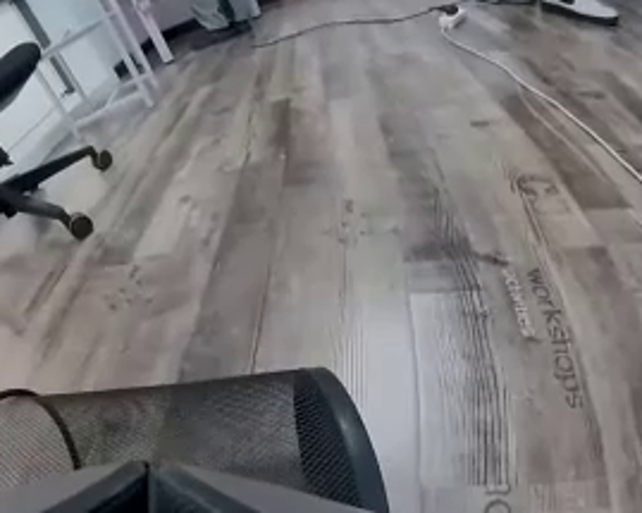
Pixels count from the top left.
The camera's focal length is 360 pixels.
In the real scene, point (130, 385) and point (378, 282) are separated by 38 centimeters, point to point.
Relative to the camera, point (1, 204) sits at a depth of 74 centimeters.
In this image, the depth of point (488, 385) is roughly 41 centimeters.
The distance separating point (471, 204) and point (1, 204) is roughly 112 centimeters.
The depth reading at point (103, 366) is 47 centimeters.
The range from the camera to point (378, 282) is 53 centimeters.
